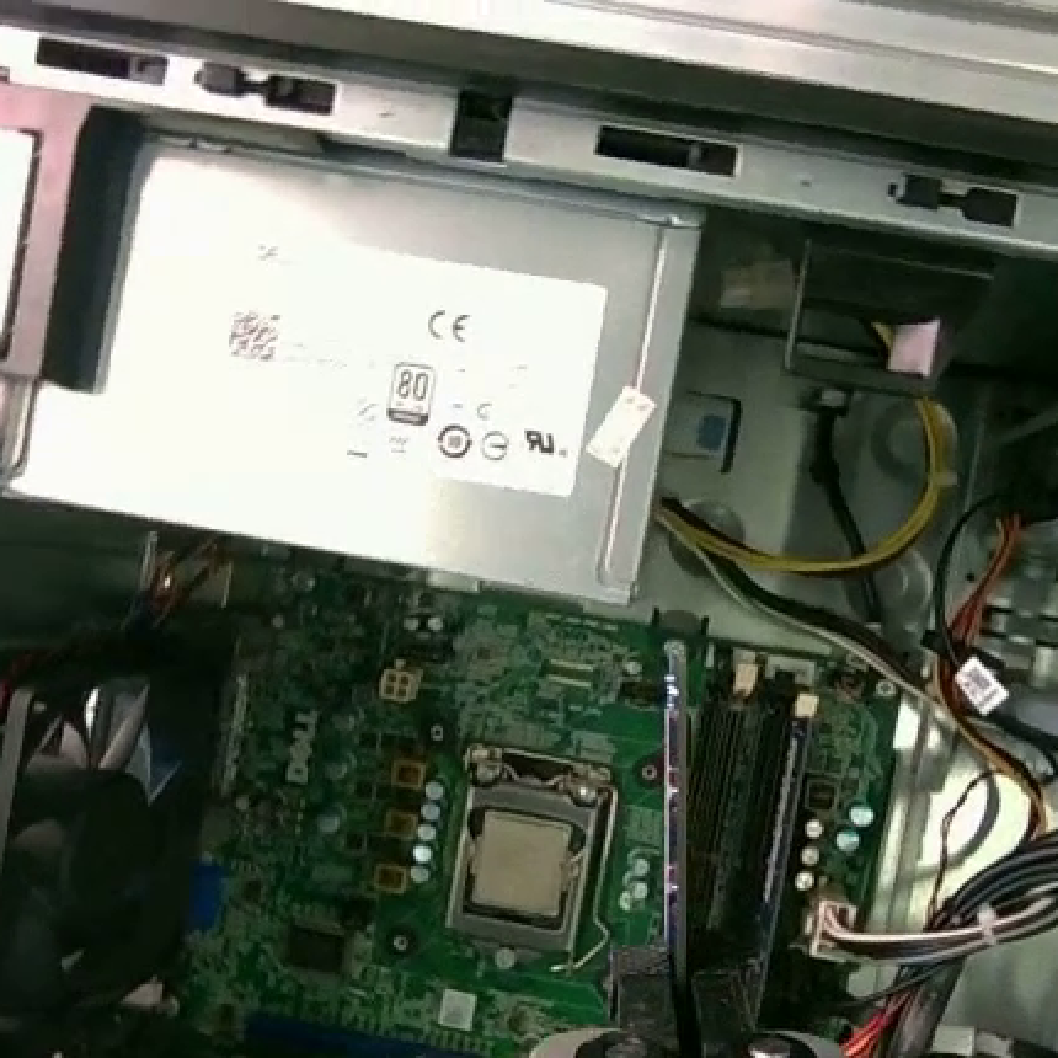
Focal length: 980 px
The real-world width of the CPU socket is close to 4.7 centimetres.
